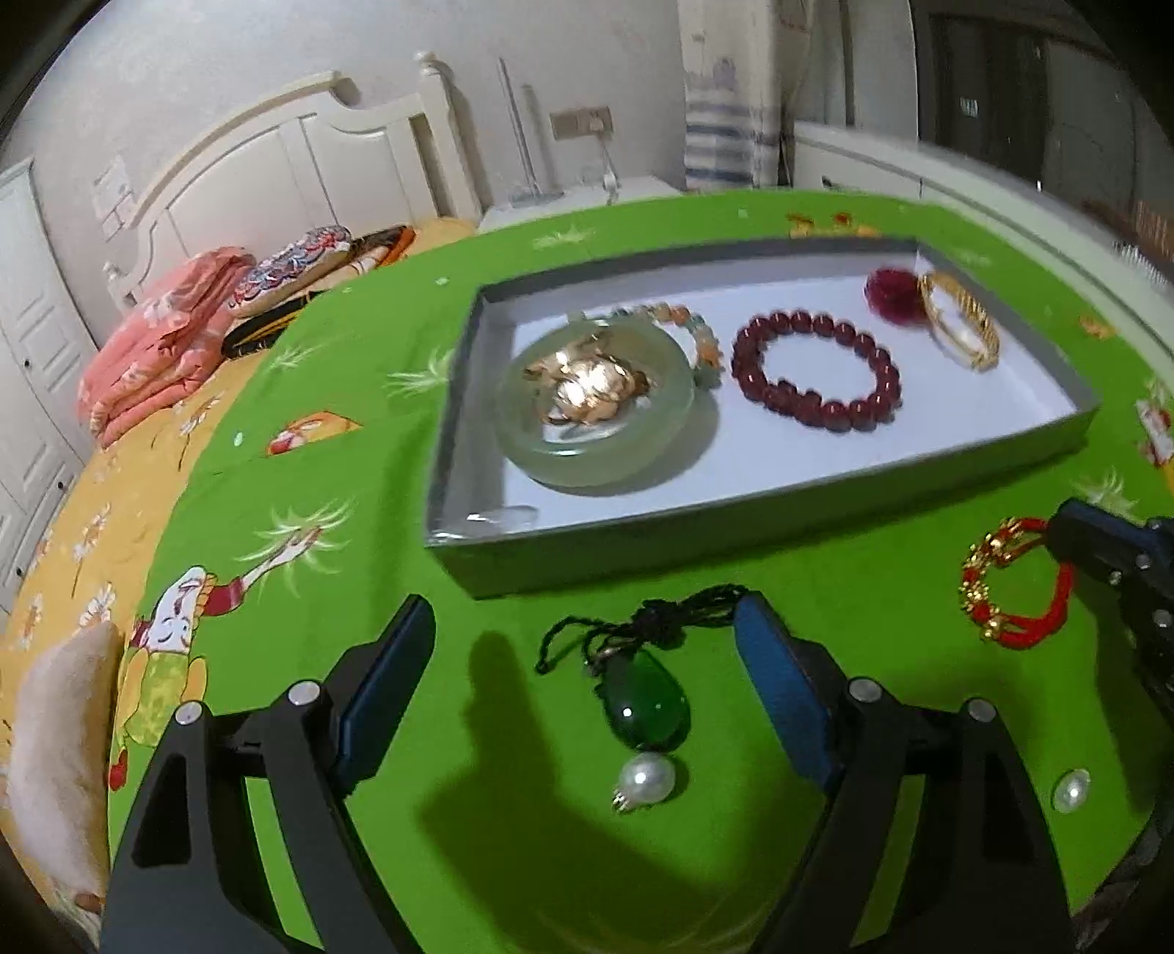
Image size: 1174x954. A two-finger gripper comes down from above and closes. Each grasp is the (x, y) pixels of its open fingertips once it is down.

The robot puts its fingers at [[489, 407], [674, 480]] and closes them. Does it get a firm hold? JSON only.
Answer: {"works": false, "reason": "blocked"}

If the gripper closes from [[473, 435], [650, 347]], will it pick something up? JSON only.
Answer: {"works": false, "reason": "slips"}

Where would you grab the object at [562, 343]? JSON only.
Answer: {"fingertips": [[503, 484], [698, 381]]}

